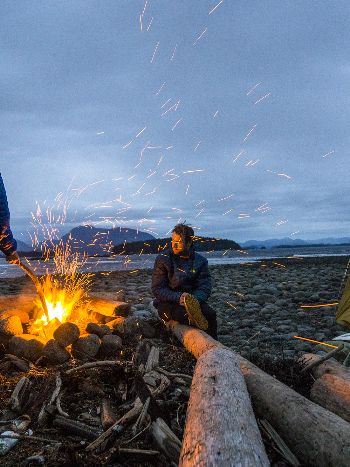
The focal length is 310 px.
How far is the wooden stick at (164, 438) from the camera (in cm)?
228.1
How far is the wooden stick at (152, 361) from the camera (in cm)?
375.6
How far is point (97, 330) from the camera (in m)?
4.63
